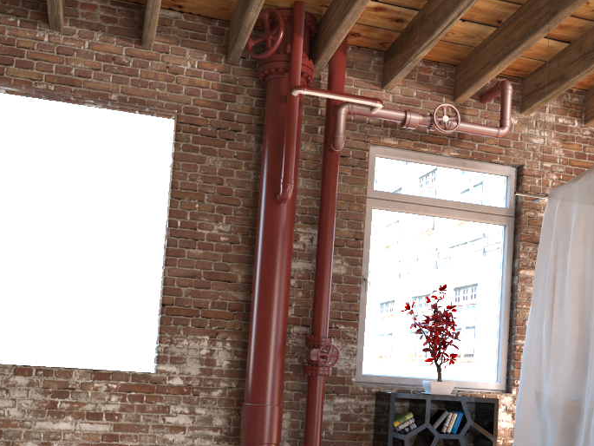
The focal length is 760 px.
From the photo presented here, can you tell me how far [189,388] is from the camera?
16.8 ft

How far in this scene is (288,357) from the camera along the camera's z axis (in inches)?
210

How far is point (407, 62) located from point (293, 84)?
847 millimetres

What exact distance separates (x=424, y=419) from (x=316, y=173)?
76.0 inches

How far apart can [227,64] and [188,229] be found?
3.97 feet

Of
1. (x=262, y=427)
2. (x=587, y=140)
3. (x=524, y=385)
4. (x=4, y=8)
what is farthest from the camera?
(x=587, y=140)

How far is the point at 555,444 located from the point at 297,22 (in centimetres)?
314

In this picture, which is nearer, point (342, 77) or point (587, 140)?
point (342, 77)

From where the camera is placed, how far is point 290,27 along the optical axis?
5.41 m

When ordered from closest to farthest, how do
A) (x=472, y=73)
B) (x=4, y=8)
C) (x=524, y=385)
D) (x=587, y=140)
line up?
1. (x=524, y=385)
2. (x=4, y=8)
3. (x=472, y=73)
4. (x=587, y=140)

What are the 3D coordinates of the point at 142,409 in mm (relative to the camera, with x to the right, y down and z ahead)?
(-1026, 1236, 5035)

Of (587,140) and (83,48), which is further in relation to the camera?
(587,140)

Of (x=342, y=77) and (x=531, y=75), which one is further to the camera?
(x=531, y=75)

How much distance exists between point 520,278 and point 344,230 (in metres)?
1.49

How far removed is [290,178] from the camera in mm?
5074

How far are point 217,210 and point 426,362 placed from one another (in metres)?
1.93

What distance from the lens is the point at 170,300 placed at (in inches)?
205

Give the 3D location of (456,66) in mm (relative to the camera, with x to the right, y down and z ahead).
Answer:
(1226, -1195, 6043)

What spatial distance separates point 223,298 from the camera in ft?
17.4

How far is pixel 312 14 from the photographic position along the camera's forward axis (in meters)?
5.46

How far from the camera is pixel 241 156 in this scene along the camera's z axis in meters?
5.51

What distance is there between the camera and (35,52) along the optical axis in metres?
5.27

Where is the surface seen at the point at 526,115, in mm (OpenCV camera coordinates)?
(1822, -845, 6158)
